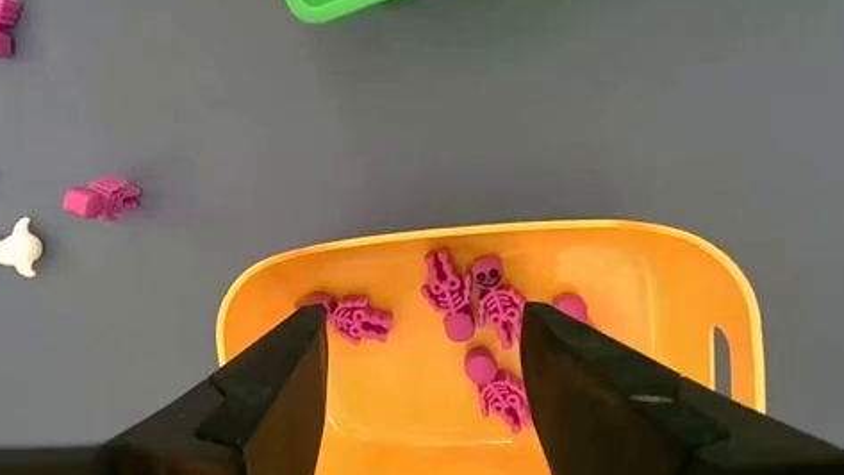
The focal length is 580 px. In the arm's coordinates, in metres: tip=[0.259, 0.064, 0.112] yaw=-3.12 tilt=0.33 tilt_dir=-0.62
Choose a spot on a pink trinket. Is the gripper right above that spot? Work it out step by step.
Pink trinket: pixel (448, 283)
Going straight down, the gripper lands at: (474, 248)
Offset right in the picture ≈ -0.008 m
Offset up in the picture ≈ -0.012 m
Picture right, in the arm's axes = (cos(yaw), sin(yaw)) = (cos(-3.12), sin(-3.12)) = (-1.000, -0.022)
Picture up, in the arm's axes = (-sin(yaw), cos(yaw)) = (0.022, -1.000)
Move = offset right × picture right + offset up × picture up = -0.008 × (-1.000, -0.022) + (-0.012) × (0.022, -1.000) = (0.008, 0.012) m
Goal = tip + move = (0.259, 0.064) + (0.008, 0.012) = (0.267, 0.076) m
Length of the move = √(0.008² + 0.012²) = 0.014 m
Lined up (within 0.02 m)? 0.014 < 0.02, so yes
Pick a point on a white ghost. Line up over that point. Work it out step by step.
White ghost: pixel (16, 250)
Going straight down, the gripper lands at: (474, 248)
Offset right in the picture ≈ -0.200 m
Offset up in the picture ≈ -0.010 m
Picture right, in the arm's axes = (cos(yaw), sin(yaw)) = (cos(-3.12), sin(-3.12)) = (-1.000, -0.022)
Picture up, in the arm's axes = (-sin(yaw), cos(yaw)) = (0.022, -1.000)
Move = offset right × picture right + offset up × picture up = -0.200 × (-1.000, -0.022) + (-0.010) × (0.022, -1.000) = (0.200, 0.014) m
Goal = tip + move = (0.259, 0.064) + (0.200, 0.014) = (0.459, 0.078) m
Length of the move = √(0.200² + 0.014²) = 0.200 m
Lined up already (within 0.02 m)? 0.200 ≥ 0.02, so no
